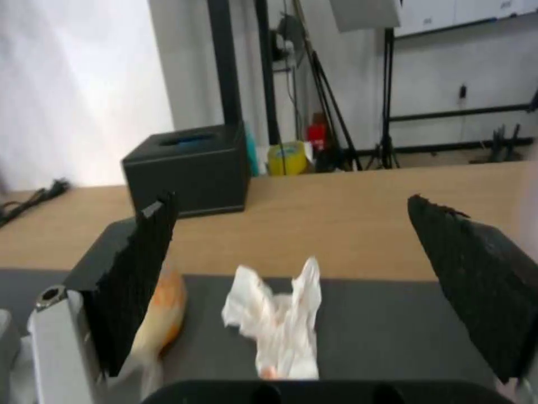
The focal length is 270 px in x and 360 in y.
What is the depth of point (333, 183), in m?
0.515
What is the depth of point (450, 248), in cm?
9.6
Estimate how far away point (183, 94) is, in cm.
63.9
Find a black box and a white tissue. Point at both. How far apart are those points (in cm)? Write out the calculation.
Black box: at (200, 163), depth ≈ 43.4 cm
White tissue: at (277, 320), depth ≈ 27.3 cm
Difference in the image plane ≈ 17.9 cm
Depth difference = 43.4 - 27.3 = 16.1 cm
Total distance = sqrt(difference in the image plane^2 + depth difference^2) = sqrt(17.9^2 + 16.1^2) = 24.1 cm
